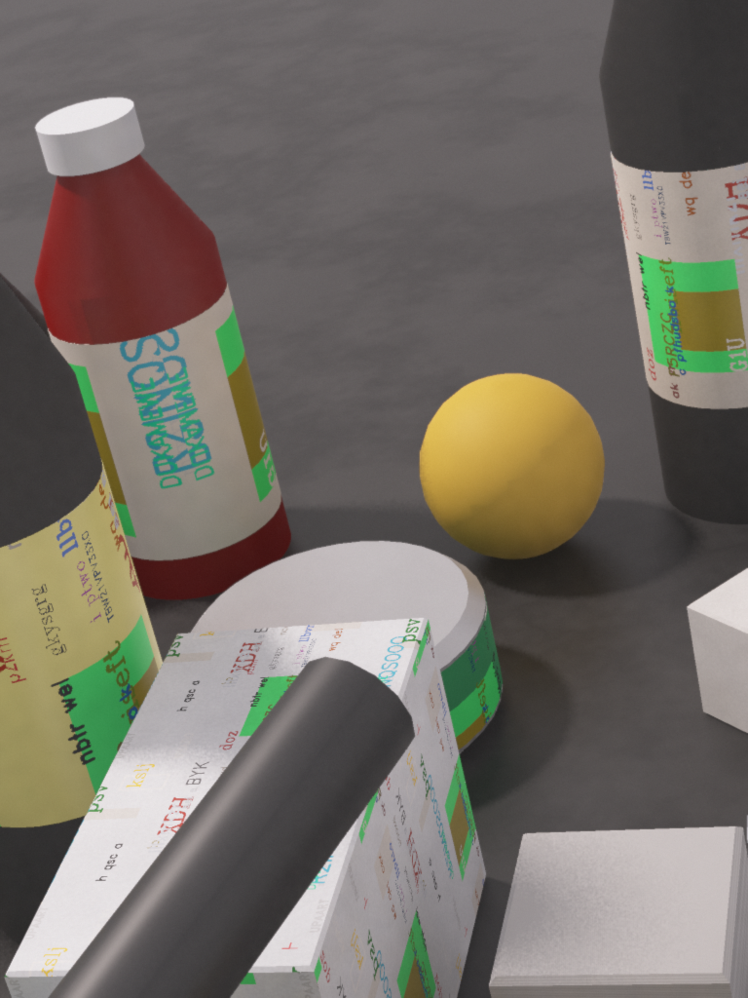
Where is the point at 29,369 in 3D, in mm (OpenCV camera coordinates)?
(-77, -29, 466)

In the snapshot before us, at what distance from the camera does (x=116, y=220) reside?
2.026ft

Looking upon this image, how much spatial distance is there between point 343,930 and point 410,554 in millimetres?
204

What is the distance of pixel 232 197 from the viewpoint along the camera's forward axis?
3.290 feet

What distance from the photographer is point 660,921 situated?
1.364ft

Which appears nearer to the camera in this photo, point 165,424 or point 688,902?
point 688,902

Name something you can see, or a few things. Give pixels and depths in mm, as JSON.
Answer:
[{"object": "bottle", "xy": [156, 359], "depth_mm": 628}]

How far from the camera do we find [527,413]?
0.616 m

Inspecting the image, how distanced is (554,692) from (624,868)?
148 millimetres

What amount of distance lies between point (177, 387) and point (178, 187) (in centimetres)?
41.8

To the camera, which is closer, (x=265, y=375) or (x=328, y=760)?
(x=328, y=760)

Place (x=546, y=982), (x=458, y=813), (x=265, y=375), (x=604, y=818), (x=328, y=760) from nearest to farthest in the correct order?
1. (x=328, y=760)
2. (x=546, y=982)
3. (x=458, y=813)
4. (x=604, y=818)
5. (x=265, y=375)

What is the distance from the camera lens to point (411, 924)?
0.445m

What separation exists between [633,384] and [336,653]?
0.959 feet

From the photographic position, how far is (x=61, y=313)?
2.060ft

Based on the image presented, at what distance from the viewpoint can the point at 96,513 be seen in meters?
0.485

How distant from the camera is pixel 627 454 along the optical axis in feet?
2.270

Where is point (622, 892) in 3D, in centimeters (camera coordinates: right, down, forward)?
(5.1, 8.0, 42.6)
